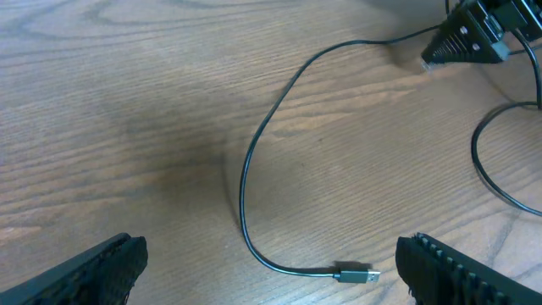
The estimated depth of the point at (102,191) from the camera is 26.9 centimetres.
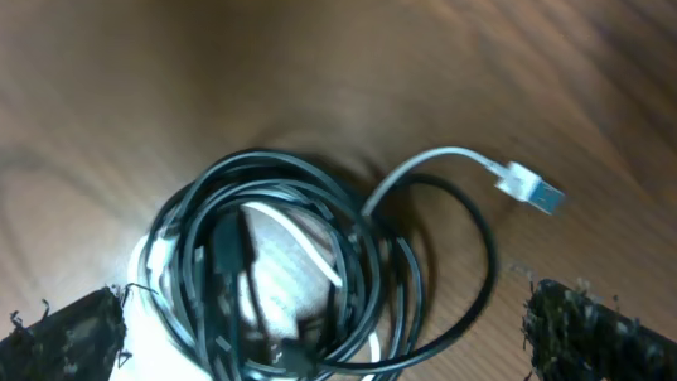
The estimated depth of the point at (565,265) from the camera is 19.6 centimetres.
